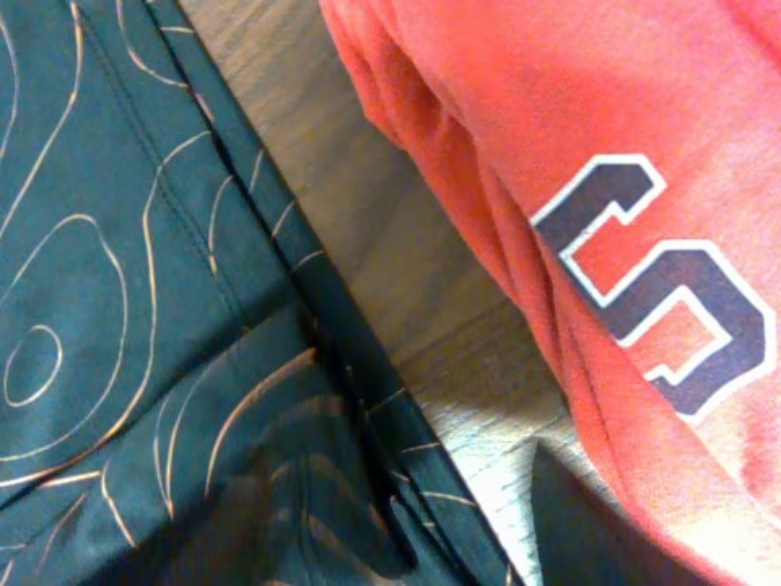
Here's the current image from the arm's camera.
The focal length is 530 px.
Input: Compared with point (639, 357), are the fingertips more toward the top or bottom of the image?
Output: Bottom.
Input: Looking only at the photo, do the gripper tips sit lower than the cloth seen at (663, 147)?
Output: Yes.
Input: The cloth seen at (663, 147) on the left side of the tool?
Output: No.
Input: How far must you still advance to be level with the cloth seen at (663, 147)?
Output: About 24 mm.
